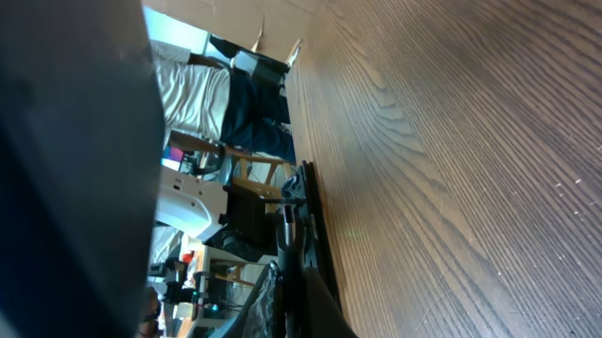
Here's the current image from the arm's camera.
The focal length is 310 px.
The camera sees point (520, 235) at a depth of 21 centimeters.
The actual distance between point (520, 235) and point (485, 126) is close to 10 centimeters.
Measured from the camera, point (482, 103) is 27 centimeters away.
Relative to the camera, point (539, 257) sits at a depth of 20 centimeters.
Of point (426, 136) and point (485, 126), the camera is closer to point (485, 126).
As the crow flies, point (539, 257) to point (479, 182) is 7 centimeters.
The distance between the camera and point (563, 124) comes out to 21 centimeters.
